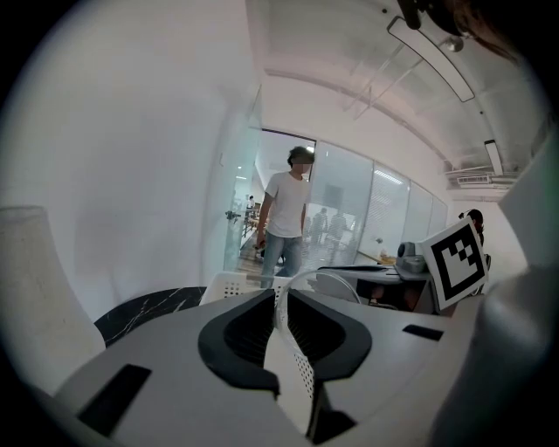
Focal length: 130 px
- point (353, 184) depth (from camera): 77.3 inches.
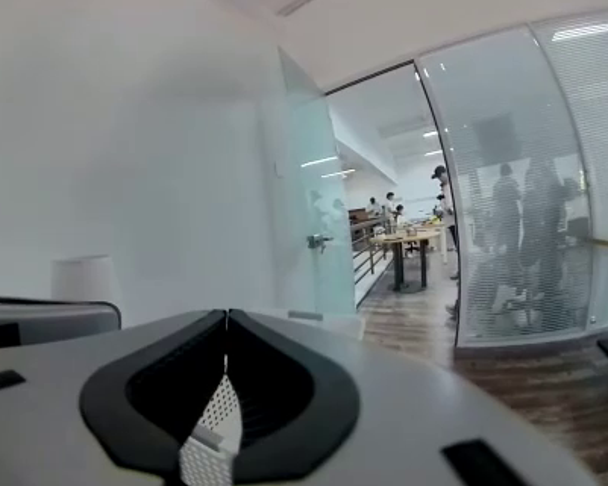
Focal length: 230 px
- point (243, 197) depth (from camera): 41.0 inches.
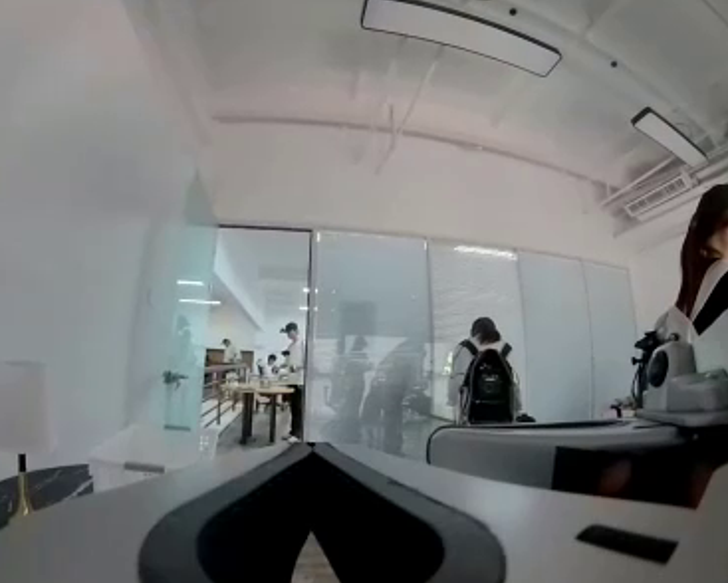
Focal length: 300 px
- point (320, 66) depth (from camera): 85.4 inches.
